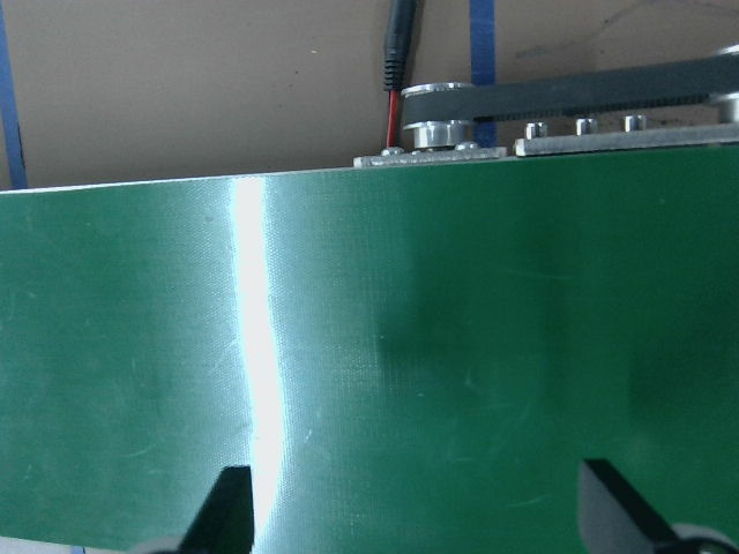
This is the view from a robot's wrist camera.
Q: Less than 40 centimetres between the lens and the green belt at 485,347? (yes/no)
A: Yes
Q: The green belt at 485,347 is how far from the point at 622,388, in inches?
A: 1.8 inches
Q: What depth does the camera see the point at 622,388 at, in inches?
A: 6.7 inches
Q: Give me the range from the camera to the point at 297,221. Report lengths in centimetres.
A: 18.6 centimetres
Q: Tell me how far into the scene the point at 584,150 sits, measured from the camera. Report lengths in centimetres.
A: 16.0 centimetres
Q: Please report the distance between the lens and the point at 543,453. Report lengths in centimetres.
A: 17.9 centimetres
